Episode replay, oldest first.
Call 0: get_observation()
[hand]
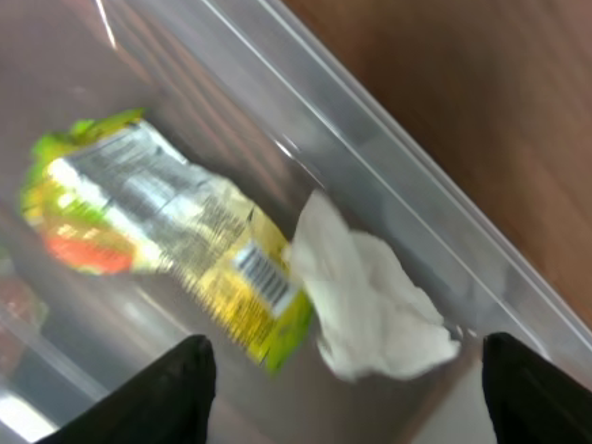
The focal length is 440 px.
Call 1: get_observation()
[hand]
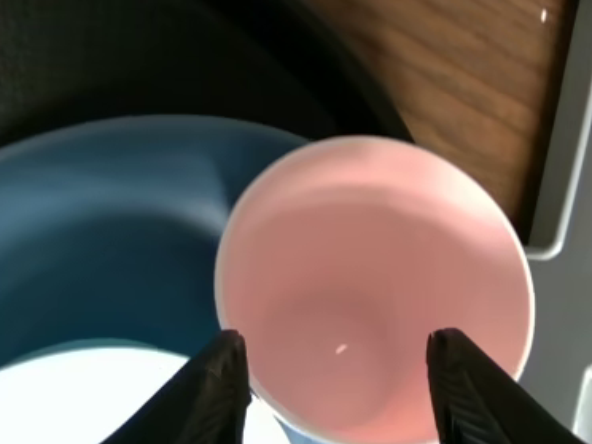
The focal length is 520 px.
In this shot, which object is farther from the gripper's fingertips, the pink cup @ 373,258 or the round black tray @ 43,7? The round black tray.
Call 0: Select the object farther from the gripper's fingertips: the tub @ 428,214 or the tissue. The tissue.
